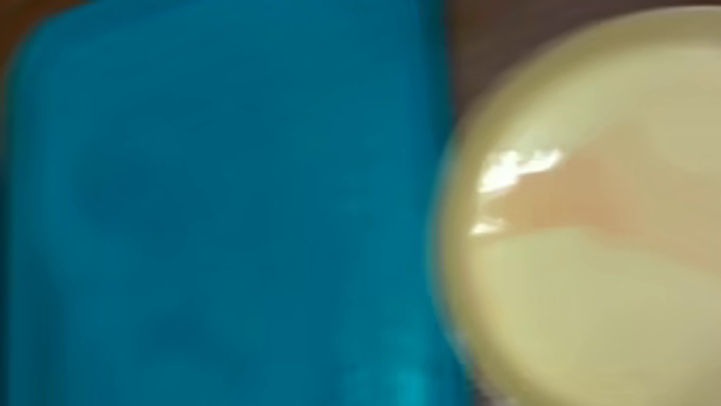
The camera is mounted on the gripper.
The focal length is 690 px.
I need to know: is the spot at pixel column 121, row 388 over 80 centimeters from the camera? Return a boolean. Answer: False
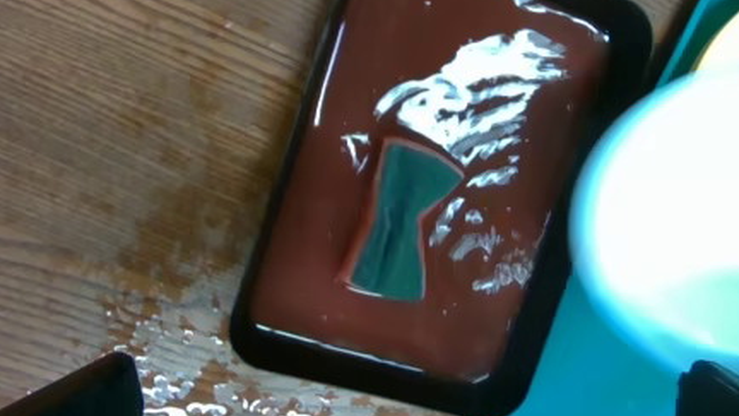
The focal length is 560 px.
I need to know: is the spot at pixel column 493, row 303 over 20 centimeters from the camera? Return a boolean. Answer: True
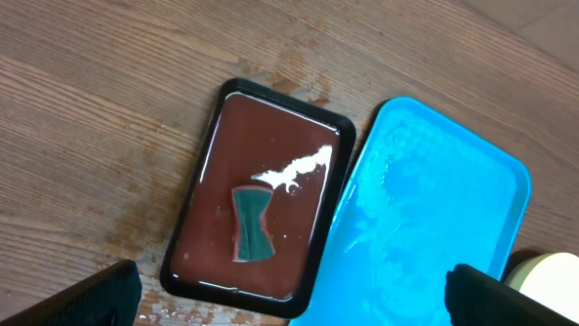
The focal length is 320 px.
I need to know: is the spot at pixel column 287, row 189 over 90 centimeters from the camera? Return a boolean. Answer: False
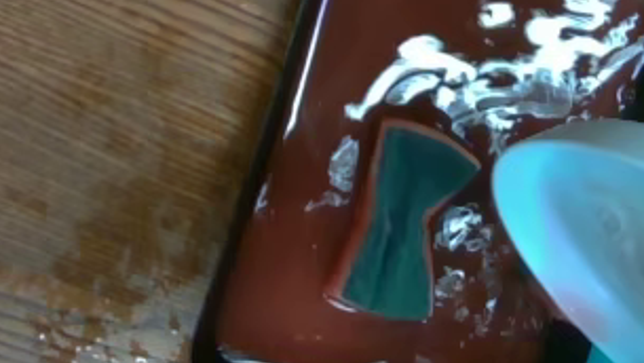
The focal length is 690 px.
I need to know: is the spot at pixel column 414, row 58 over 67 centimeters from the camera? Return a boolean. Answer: False
